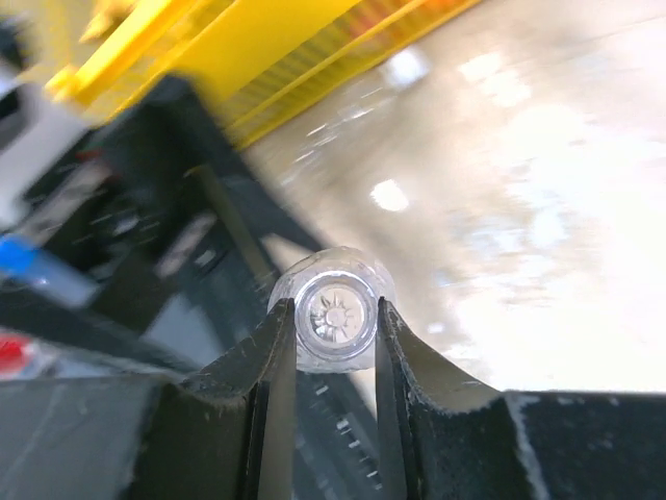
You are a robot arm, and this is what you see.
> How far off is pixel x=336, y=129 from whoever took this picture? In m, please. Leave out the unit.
0.442
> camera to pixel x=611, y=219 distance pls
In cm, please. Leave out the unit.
31.5
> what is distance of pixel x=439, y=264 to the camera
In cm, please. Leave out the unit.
38.7
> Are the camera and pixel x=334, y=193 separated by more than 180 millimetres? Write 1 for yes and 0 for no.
1
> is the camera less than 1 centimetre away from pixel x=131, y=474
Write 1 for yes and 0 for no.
0
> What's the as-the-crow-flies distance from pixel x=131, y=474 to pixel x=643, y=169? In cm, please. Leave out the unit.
37.4
